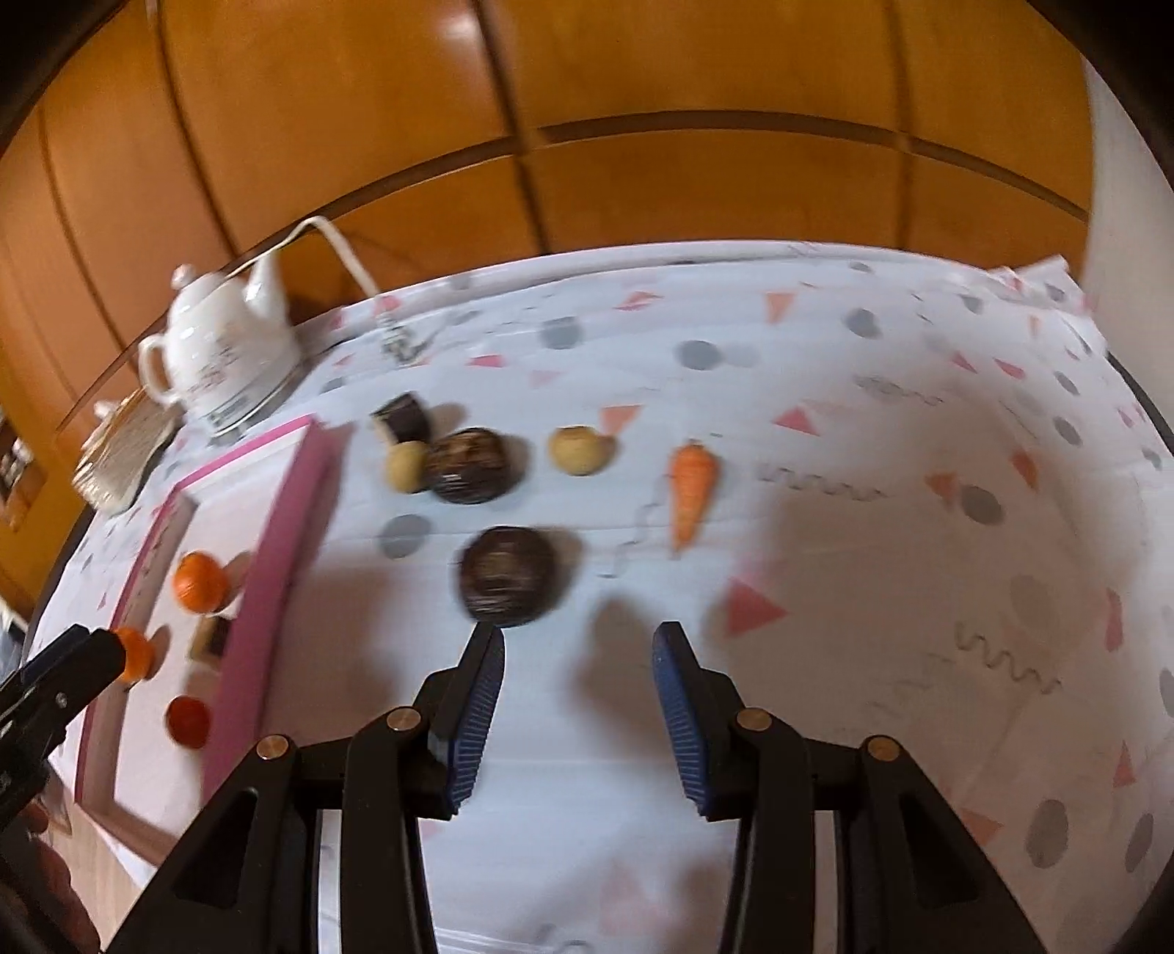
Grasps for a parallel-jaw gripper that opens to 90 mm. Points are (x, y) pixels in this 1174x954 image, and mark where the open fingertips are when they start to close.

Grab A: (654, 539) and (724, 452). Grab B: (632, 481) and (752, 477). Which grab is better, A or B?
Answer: B

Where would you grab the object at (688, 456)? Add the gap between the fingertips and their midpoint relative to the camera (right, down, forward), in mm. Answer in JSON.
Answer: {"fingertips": [[638, 491], [746, 482]], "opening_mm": 53, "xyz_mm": [55, -12, 209]}

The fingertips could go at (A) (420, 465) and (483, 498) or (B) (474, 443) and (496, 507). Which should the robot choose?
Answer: B

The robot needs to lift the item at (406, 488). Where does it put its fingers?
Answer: [[384, 485], [525, 469]]

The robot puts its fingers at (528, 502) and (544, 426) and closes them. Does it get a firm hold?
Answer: No

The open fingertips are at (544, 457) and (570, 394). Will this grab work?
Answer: No

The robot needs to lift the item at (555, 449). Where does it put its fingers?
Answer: [[536, 503], [623, 424]]

